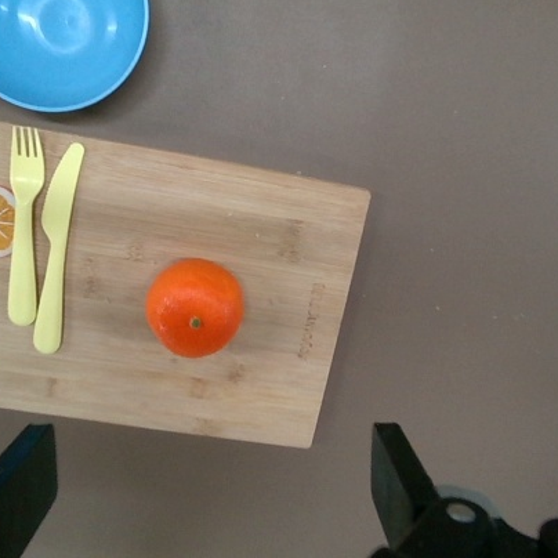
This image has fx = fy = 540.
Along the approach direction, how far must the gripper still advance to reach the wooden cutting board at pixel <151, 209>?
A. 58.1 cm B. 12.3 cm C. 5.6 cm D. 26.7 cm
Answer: D.
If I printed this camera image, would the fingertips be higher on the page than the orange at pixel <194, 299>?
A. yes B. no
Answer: B.
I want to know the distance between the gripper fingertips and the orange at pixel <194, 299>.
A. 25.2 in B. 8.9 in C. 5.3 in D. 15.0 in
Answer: B.
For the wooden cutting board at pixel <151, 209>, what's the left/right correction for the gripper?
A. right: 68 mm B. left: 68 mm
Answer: B.
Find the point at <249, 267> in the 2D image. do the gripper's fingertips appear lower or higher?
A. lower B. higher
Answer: A.
